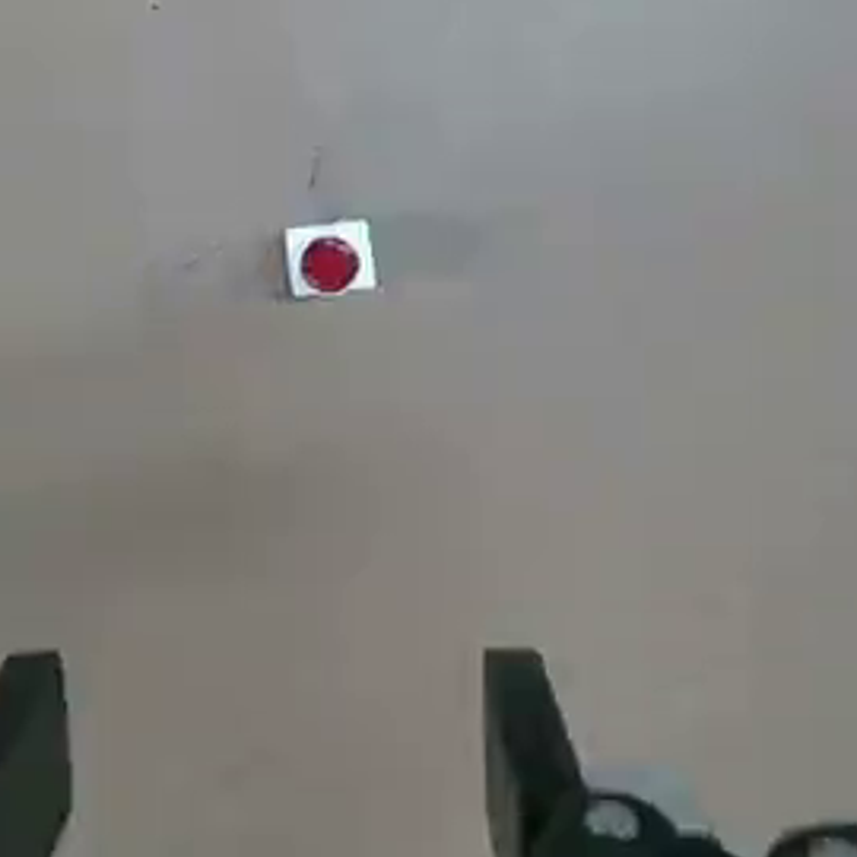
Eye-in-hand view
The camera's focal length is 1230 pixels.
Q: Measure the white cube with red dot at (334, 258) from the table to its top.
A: approx. 8.0 centimetres
